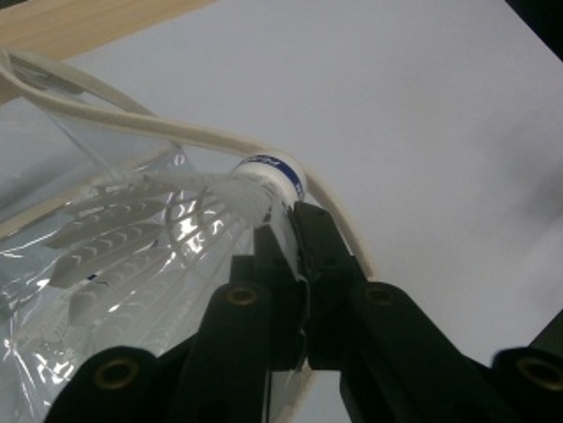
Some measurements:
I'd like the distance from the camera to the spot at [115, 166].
34.8 centimeters.

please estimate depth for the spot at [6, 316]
28.5 centimeters.

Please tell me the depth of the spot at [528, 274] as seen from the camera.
43.2 centimeters.

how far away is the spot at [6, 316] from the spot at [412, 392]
33.7 centimeters.

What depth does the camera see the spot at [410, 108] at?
46.0 centimeters.

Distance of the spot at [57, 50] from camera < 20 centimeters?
No.

